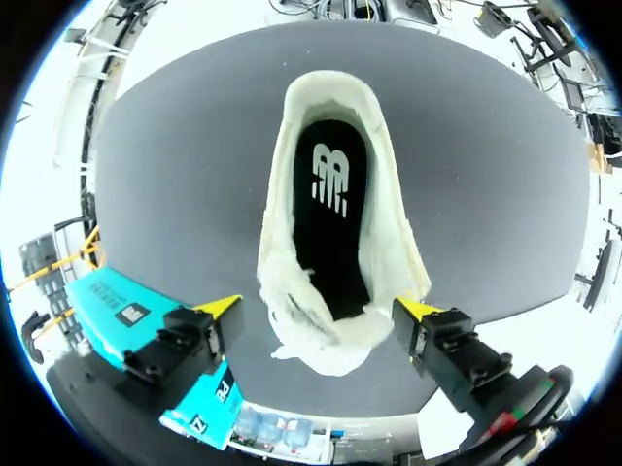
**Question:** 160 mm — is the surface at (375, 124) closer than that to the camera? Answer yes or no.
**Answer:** yes

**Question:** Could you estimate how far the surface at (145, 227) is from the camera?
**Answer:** 9.8 in from the camera.

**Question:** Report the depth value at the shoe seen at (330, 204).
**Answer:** Approximately 6.6 in.

